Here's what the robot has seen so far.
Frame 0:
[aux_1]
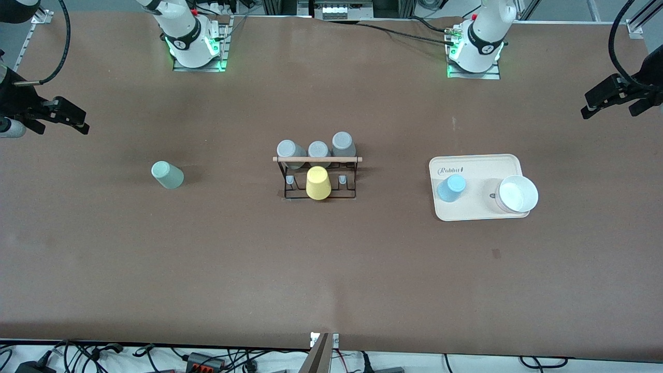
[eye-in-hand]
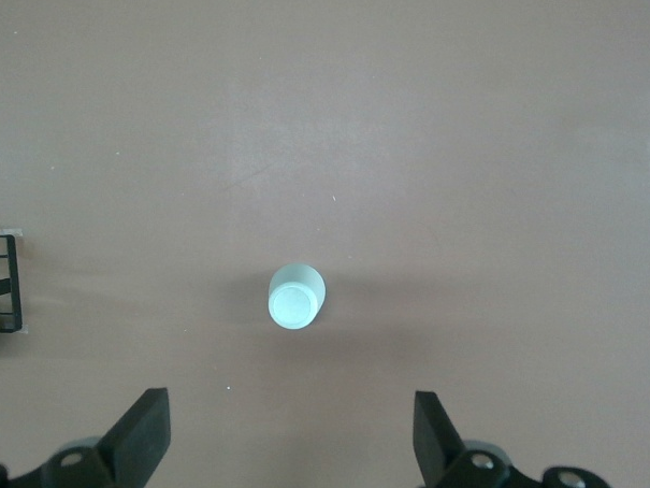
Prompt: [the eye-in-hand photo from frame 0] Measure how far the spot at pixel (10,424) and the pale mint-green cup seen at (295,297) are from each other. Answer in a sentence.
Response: A string stretched from the spot at pixel (10,424) to the pale mint-green cup seen at (295,297) would measure 46.7 centimeters.

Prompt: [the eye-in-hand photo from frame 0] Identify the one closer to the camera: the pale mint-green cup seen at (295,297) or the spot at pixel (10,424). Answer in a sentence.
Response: From the camera's viewpoint, the closer of the pale mint-green cup seen at (295,297) and the spot at pixel (10,424) is the pale mint-green cup seen at (295,297).

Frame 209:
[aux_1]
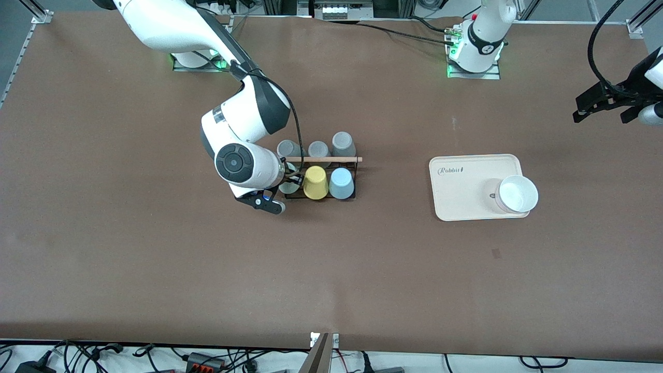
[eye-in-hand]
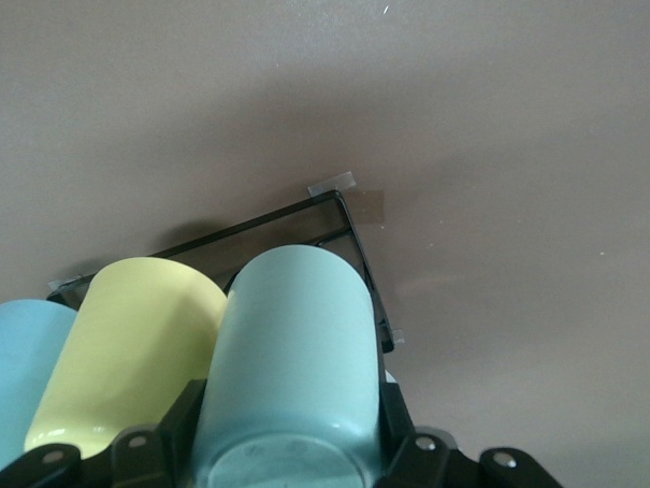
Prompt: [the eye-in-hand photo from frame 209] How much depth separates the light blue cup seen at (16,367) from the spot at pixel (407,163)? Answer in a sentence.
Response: The depth gap between the light blue cup seen at (16,367) and the farther spot at pixel (407,163) is 6.9 centimeters.

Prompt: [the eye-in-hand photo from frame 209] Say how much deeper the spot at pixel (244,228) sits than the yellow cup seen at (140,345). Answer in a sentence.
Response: The offset in depth of the spot at pixel (244,228) relative to the yellow cup seen at (140,345) is 10.9 centimeters.

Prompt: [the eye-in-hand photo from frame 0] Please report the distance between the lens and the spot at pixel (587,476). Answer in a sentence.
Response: The spot at pixel (587,476) is at a depth of 9.5 centimeters.

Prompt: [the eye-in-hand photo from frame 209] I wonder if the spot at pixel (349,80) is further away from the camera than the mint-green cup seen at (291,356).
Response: Yes.

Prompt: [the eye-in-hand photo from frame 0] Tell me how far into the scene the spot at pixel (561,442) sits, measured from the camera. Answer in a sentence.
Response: The camera is separated from the spot at pixel (561,442) by 58.5 centimeters.

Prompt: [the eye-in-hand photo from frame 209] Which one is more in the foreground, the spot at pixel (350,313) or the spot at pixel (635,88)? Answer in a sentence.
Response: Of the spot at pixel (350,313) and the spot at pixel (635,88), the camera is closer to the spot at pixel (350,313).

